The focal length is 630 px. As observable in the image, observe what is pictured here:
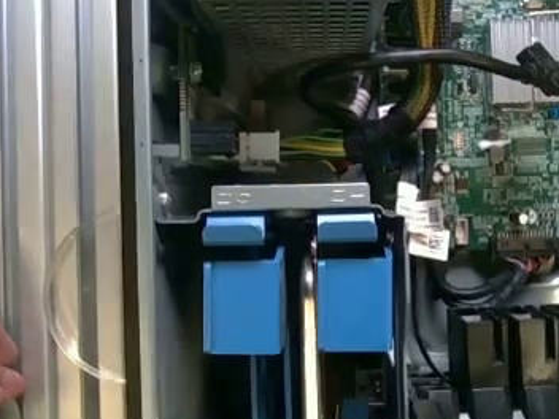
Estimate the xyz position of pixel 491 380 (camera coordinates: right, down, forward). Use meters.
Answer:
(0.082, 0.066, 0.237)

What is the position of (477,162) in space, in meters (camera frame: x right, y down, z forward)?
(0.101, -0.024, 0.310)

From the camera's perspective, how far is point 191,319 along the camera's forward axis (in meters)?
0.21

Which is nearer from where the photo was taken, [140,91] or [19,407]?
[140,91]

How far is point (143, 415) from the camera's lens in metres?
0.17

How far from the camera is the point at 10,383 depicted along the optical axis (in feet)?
1.09

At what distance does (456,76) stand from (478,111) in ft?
0.07

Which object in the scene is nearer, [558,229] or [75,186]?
[558,229]

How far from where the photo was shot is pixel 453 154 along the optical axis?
0.31 metres

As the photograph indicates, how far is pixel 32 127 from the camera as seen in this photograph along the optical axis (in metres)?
0.35

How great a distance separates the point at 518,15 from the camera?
30.6cm

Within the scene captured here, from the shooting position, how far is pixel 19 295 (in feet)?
1.16

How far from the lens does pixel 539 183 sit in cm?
30.8

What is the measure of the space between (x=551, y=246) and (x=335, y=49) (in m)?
0.16

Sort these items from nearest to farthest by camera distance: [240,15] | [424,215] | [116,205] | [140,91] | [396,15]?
[140,91] < [240,15] < [424,215] < [396,15] < [116,205]

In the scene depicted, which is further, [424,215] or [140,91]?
[424,215]

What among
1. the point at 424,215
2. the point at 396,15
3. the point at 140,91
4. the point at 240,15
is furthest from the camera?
the point at 396,15

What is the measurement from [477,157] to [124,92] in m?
0.20

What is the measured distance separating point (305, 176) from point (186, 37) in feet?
0.26

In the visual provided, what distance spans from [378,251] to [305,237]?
0.075 ft

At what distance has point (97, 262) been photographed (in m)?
0.35

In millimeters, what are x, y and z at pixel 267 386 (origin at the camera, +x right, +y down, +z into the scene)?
(-3, 57, 204)

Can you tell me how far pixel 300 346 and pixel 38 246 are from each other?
0.21 meters
